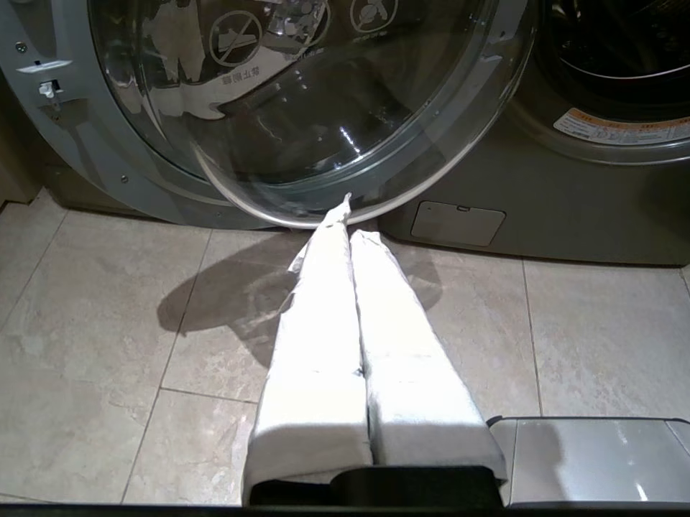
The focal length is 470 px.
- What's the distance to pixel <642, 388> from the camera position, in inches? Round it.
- 36 inches
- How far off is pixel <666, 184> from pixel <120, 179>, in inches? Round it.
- 35 inches
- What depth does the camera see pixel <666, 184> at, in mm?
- 862 millimeters
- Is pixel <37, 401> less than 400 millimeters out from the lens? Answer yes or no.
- no
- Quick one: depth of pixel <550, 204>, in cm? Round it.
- 91 centimeters
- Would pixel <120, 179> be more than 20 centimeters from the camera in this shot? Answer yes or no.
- yes
